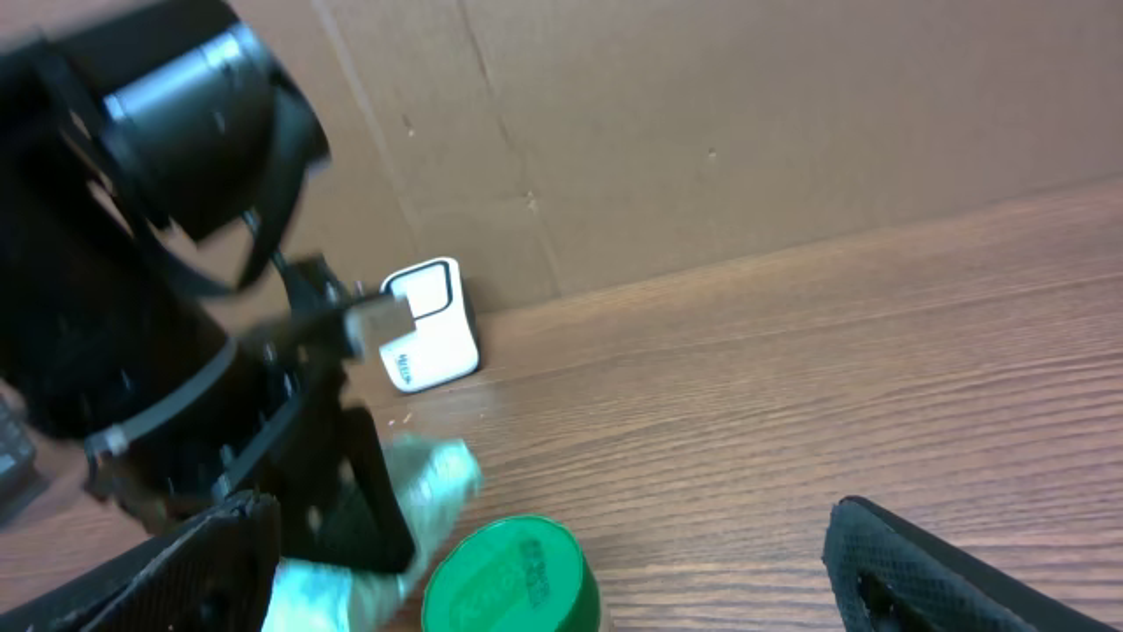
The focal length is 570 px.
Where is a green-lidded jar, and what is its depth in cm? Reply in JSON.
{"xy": [513, 585], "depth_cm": 21.8}
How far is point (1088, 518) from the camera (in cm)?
25.6
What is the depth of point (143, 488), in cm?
19.4
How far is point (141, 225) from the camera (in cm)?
17.8
